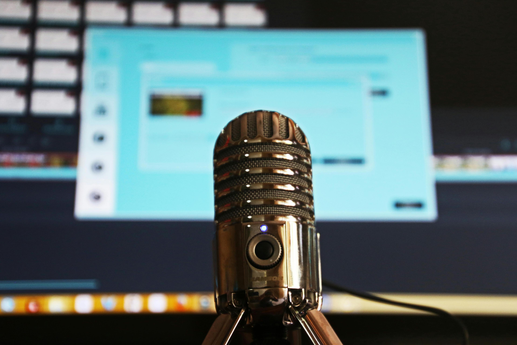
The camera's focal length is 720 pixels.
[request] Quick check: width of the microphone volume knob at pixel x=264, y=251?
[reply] 1.8 cm
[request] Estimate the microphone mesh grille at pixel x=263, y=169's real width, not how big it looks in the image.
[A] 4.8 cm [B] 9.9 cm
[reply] A
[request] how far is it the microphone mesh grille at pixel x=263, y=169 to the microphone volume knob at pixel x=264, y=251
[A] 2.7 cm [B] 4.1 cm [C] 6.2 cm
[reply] B
